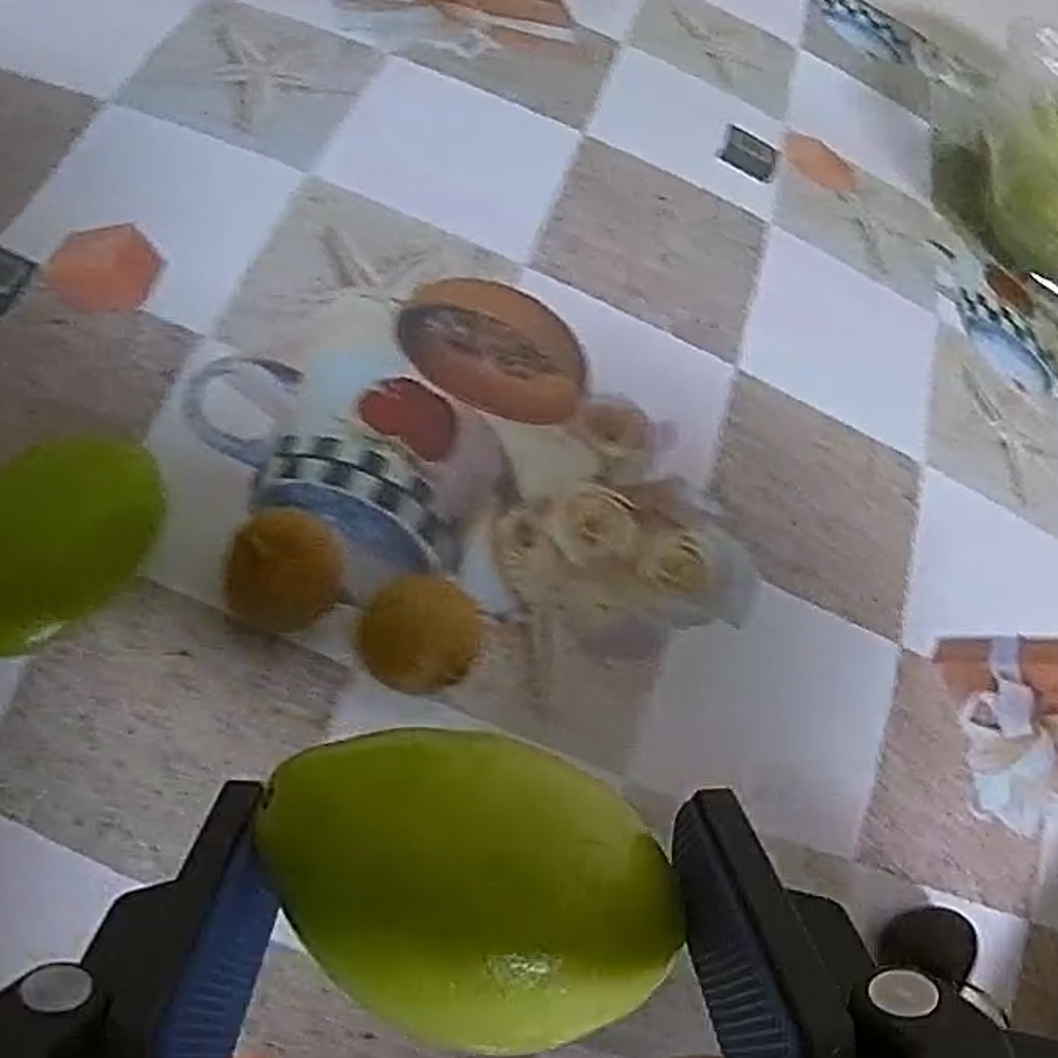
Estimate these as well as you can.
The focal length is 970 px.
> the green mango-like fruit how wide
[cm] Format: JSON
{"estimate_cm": 4.1}
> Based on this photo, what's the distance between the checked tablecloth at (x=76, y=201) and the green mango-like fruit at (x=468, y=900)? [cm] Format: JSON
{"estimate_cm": 22.0}
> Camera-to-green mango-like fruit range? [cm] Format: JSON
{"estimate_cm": 9.3}
